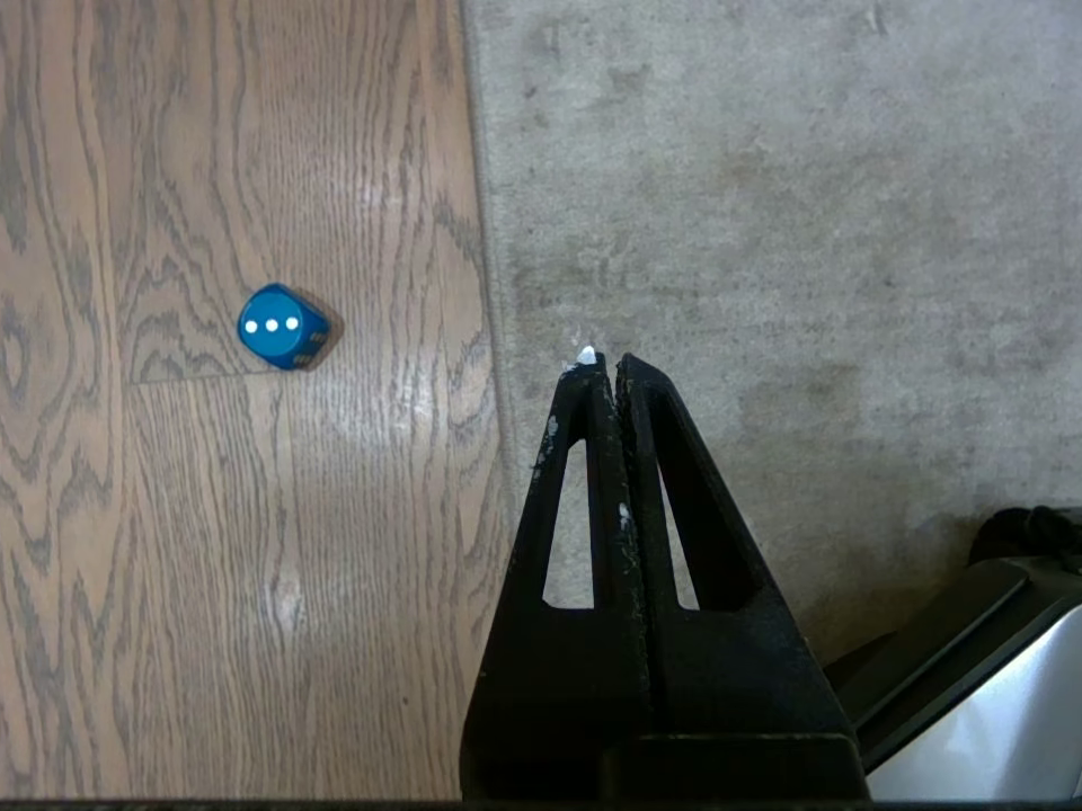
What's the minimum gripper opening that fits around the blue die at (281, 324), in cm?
5.9 centimetres
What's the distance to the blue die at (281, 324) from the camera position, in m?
0.517 metres
